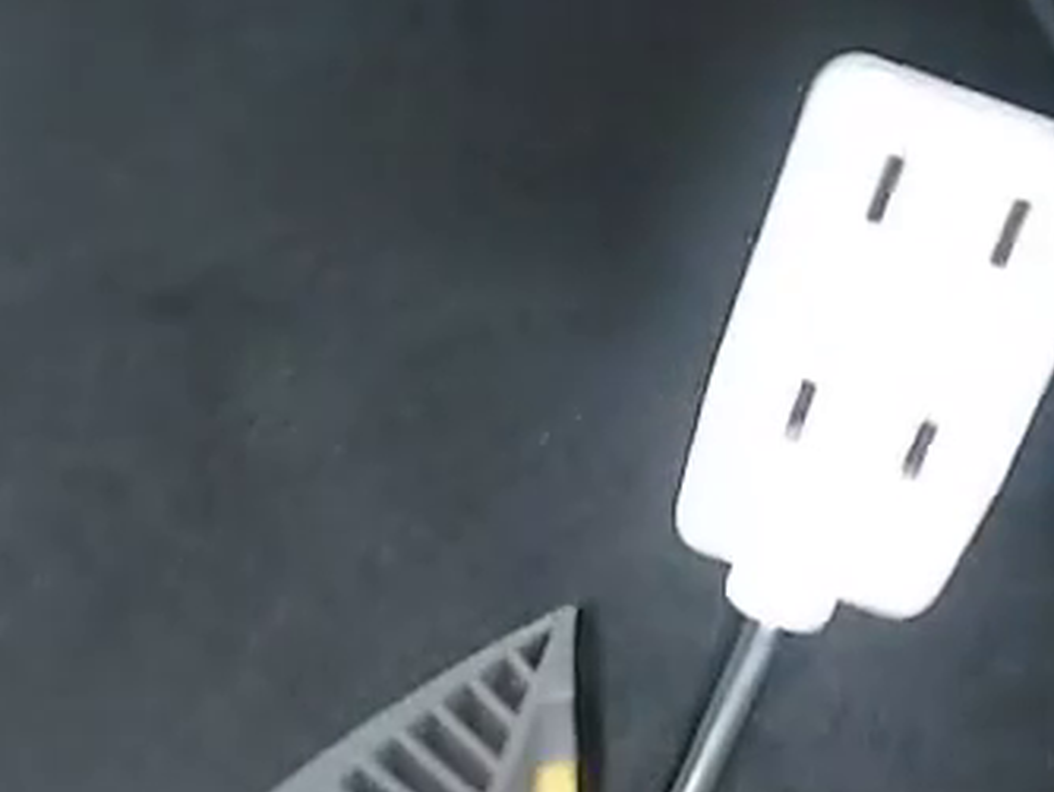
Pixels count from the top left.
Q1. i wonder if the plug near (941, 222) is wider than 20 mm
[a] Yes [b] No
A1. a

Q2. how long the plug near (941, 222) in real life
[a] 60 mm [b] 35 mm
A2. a

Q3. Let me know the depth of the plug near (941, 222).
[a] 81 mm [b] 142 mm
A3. b

